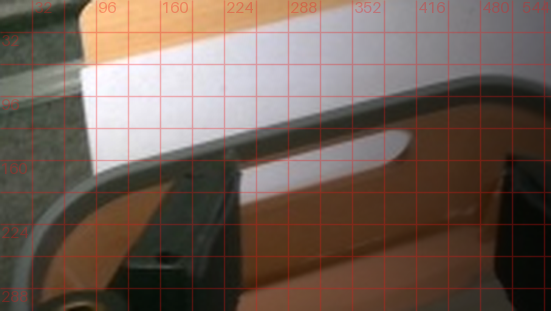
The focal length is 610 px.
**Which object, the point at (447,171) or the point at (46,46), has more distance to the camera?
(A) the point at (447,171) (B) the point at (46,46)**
(B)

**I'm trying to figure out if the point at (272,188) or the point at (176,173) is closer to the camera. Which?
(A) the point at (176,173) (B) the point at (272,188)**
(A)

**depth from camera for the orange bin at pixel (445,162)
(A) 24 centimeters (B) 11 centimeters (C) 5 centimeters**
(A)

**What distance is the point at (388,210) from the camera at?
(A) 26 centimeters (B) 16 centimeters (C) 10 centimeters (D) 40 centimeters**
(A)

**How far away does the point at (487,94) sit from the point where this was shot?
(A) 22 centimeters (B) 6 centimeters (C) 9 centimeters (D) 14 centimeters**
(A)

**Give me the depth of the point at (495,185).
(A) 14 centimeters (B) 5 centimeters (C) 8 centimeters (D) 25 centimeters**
(D)

